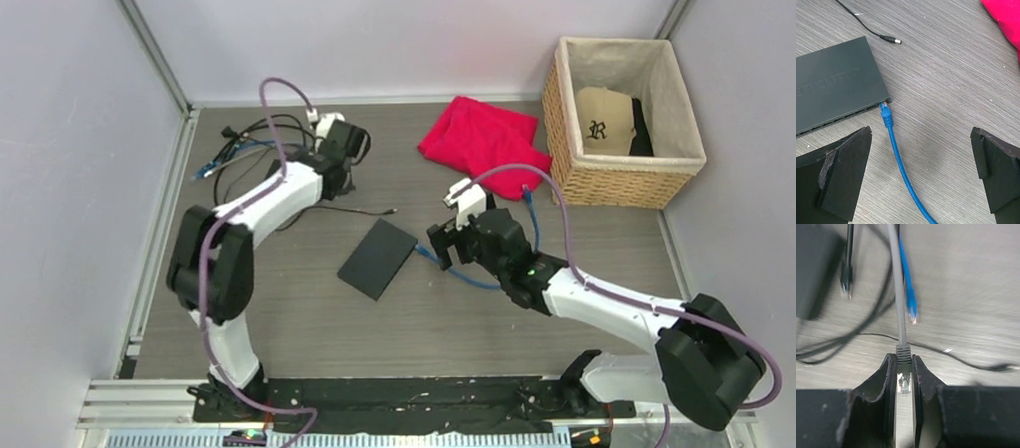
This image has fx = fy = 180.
Is the small barrel connector near (891, 40) to the gripper's left or to its right?

left

The blue plug near (885, 116) — how far ahead of the fingertips along the approach axis in metres?

0.068 m

Right or left: which way to slide the gripper toward the blue plug near (885, 116)?

left

Would the gripper still be short of the small barrel connector near (891, 40) after advancing 0.38 m in the direction it points? Write 1 for yes and 0 for no.

0

